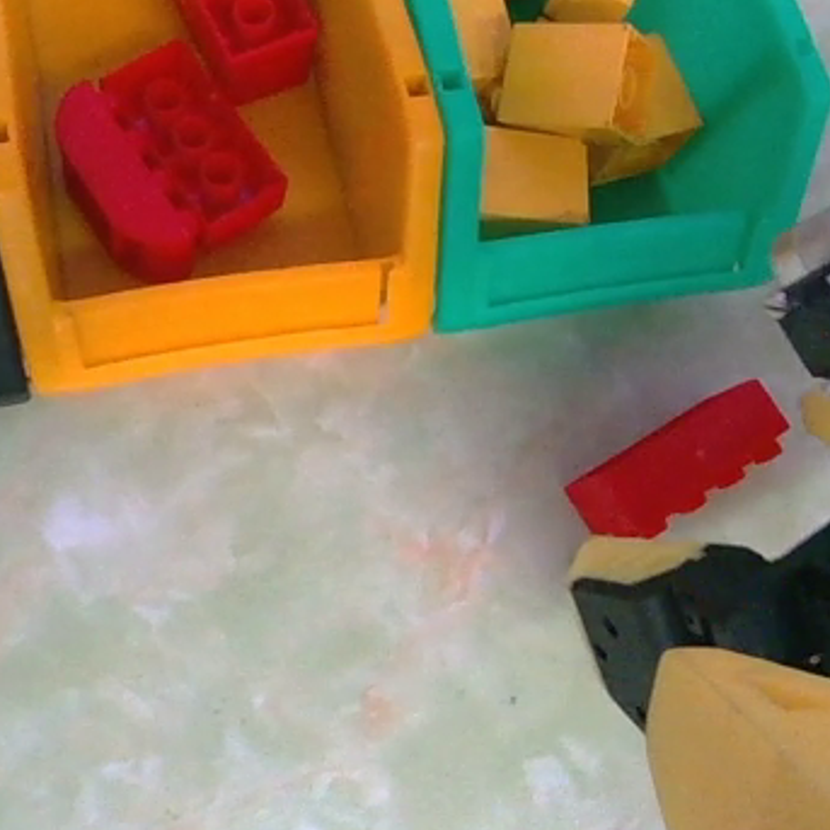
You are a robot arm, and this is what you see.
In standard image coordinates, is the x value of the yellow-orange bricks at column 555, row 73 greater than half the image width? Answer: yes
Suppose the lens faces south horizontally: is the orange bin at column 226, row 327 more to the west or east of the image centre? Answer: east
If the gripper visits the yellow-orange bricks at column 555, row 73 and then comes home, is the homeward part of the trip rightward as seen from the wrist camera? Answer: no
